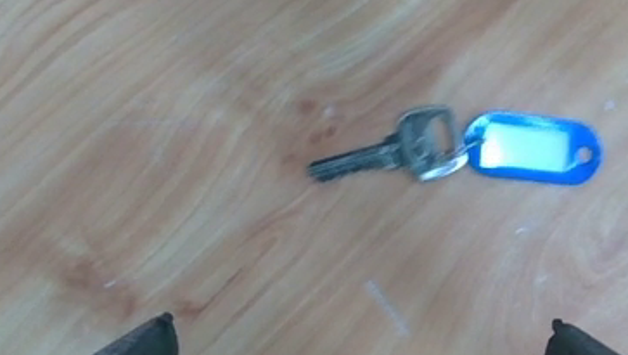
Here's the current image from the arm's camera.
| distance camera to the point at 255,326 (centimeters) | 24.9 |
| the point at 175,104 range from camera (centimeters) | 25.6 |
| the point at 172,232 depth from viewpoint (centimeters) | 25.2 |
| depth at the point at 118,149 (centimeters) | 25.4 |
| est. distance the point at 172,232 to the point at 269,44 (centimeters) | 7.1 |
| the point at 184,87 z distance from camera (centimeters) | 25.7 |
